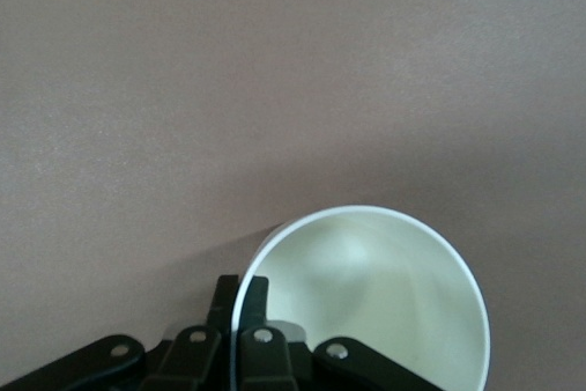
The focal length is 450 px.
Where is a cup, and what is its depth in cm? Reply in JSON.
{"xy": [381, 307], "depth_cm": 19.3}
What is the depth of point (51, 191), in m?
0.203
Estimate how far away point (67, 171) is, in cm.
20.4
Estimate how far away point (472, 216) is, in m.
0.214
